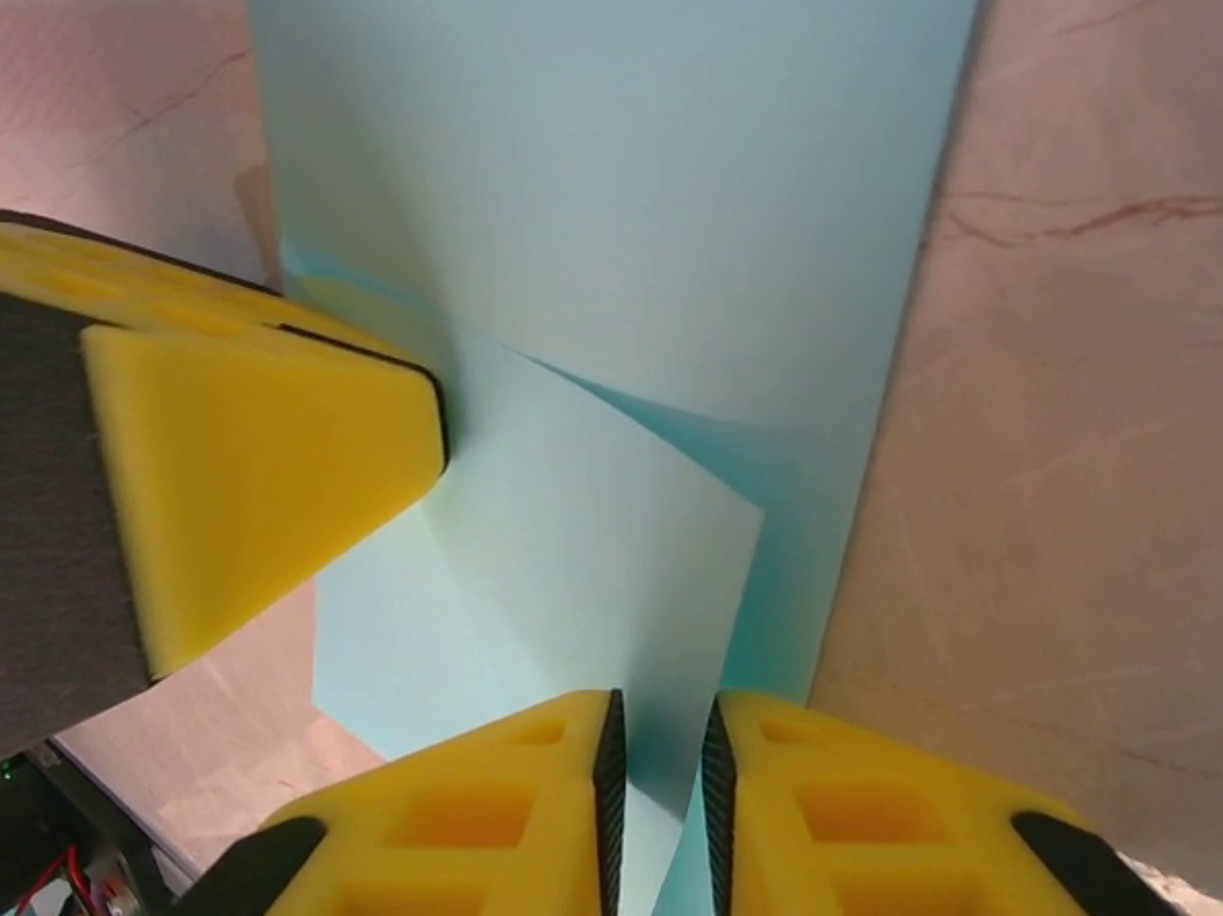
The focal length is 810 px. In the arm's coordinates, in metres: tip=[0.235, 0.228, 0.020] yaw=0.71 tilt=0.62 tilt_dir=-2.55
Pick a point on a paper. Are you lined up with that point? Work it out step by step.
Paper: at (573, 556)
Where the gripper would land if lowered vertically: (681, 710)
Gap right in the image: about -0.018 m
Gap up in the image: about 0.013 m
Image right, in the arm's axes = (cos(yaw), sin(yaw)) = (cos(0.71), sin(0.71)) = (0.758, 0.652)
Image up, in the arm's axes = (-sin(yaw), cos(yaw)) = (-0.652, 0.758)
Move = gap right * image right + gap up * image up = -0.018 * (0.758, 0.652) + 0.013 * (-0.652, 0.758) = (-0.022, -0.002) m
Goal = tip + move = (0.235, 0.228) + (-0.022, -0.002) = (0.213, 0.226) m
Distance to move = sqrt((-0.022)^2 + (-0.002)^2) = 0.022 m
Lined up (within 0.02 m)? 0.022 >= 0.02, so no
